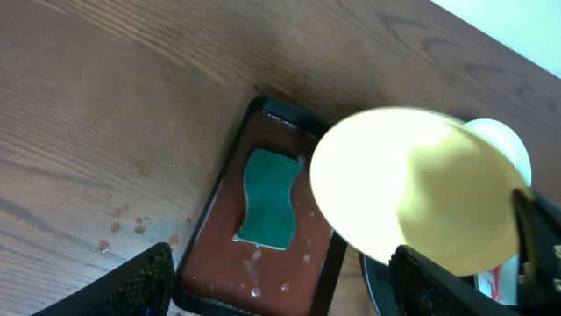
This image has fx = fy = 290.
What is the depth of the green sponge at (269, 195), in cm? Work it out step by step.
Physical span ≈ 11.6 cm
Edge pixels: (262, 245), (276, 153)
Apparent span = √((276 − 262)² + (245 − 153)²) = 93 px
Distance from the camera = focal length × physical span ÷ apparent span = 290 × 11.6 ÷ 93 = 36.2 cm
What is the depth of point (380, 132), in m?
0.237
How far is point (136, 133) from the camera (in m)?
0.356
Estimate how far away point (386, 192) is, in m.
0.271
